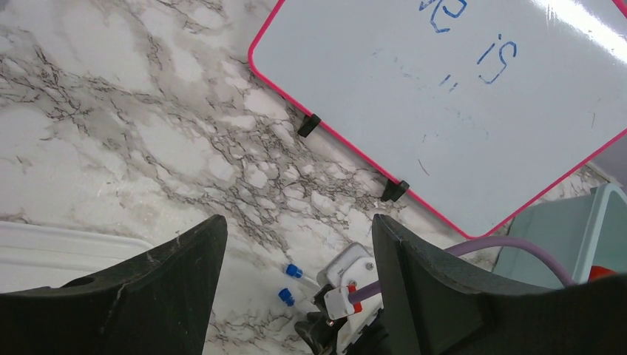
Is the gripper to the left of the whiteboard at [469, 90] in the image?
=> Yes.
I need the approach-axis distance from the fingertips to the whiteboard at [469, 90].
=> 24.1 cm.
